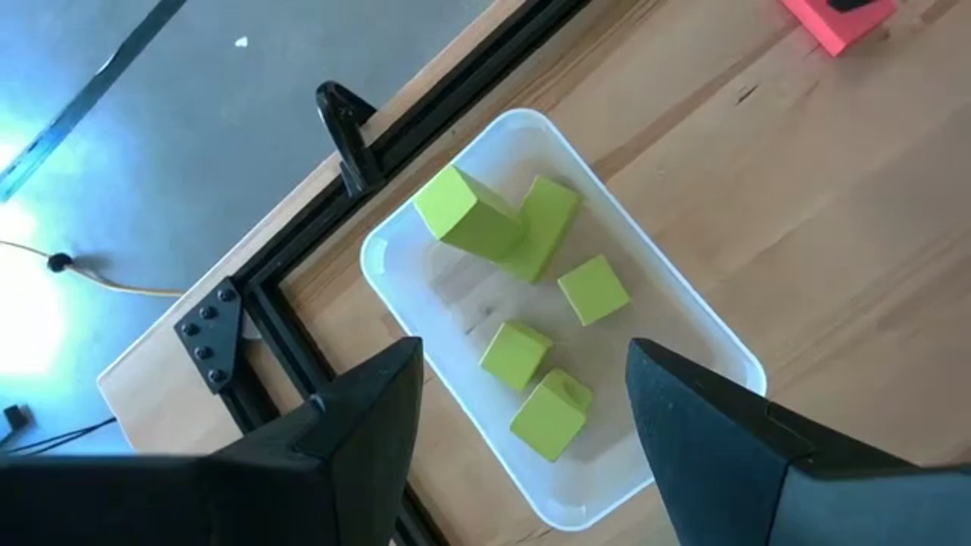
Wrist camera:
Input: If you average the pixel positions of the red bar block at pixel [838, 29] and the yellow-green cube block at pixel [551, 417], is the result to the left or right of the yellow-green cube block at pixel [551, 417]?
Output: Right.
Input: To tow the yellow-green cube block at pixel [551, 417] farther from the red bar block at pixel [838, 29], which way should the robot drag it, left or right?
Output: Left.
